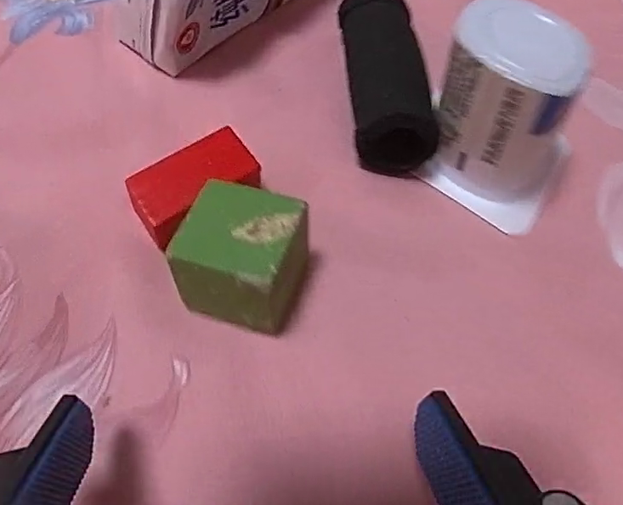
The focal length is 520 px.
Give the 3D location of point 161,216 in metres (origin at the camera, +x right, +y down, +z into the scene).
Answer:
(-0.044, -0.011, 0.150)

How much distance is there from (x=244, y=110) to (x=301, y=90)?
2.6 centimetres

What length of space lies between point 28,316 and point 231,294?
64 mm

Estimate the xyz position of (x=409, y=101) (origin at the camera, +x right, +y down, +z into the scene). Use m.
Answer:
(0.035, -0.053, 0.175)

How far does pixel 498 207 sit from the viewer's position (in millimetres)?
188

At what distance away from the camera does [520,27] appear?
15.2cm

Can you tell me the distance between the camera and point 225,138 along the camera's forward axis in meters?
0.17

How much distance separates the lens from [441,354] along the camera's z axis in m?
0.15

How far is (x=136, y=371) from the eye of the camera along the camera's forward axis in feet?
0.45

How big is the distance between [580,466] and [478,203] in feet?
0.33

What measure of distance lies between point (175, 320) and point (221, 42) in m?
0.13

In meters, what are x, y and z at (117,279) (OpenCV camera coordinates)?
(-0.059, 0.008, 0.152)

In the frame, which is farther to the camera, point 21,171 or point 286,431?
point 21,171

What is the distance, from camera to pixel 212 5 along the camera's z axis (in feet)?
0.61

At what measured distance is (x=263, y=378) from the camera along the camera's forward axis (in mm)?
142

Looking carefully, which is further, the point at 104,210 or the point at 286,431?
the point at 104,210

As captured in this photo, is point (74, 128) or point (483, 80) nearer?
point (483, 80)

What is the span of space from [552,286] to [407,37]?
11.1 centimetres

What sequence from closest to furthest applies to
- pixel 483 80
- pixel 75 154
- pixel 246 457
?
pixel 246 457
pixel 483 80
pixel 75 154

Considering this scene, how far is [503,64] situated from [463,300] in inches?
2.99

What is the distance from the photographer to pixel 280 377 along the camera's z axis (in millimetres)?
143

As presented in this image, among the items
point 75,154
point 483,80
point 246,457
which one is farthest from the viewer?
point 75,154

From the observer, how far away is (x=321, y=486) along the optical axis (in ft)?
0.41
